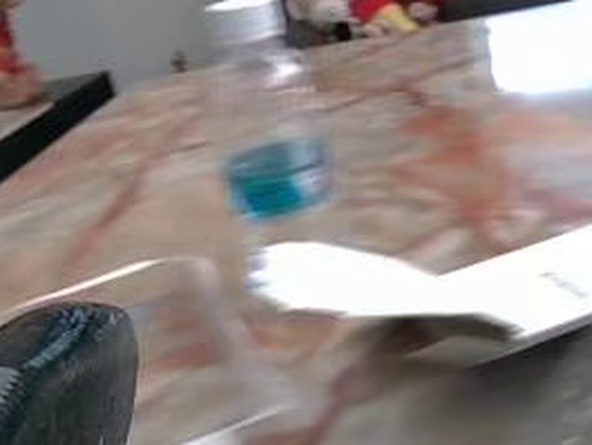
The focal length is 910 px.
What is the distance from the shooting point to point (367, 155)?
60.7 cm

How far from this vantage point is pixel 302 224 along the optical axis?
0.406m

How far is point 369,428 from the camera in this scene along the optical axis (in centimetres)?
30.7

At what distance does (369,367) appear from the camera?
1.130ft

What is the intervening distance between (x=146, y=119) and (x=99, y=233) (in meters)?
0.292

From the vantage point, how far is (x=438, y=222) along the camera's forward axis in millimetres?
466

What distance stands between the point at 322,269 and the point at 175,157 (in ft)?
1.430

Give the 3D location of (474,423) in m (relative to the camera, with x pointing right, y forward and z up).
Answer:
(0.059, 0.296, -0.067)

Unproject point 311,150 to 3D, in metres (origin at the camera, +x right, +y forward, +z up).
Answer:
(0.007, 0.405, 0.032)

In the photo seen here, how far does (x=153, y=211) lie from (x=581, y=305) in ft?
1.172

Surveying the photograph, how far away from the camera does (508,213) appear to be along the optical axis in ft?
1.503

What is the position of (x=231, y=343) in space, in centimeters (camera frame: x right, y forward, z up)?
(-2.8, 38.6, -5.1)

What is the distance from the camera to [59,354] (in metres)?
0.082

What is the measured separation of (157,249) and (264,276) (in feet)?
0.843

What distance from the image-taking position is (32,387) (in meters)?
0.075

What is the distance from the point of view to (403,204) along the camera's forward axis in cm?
50.3
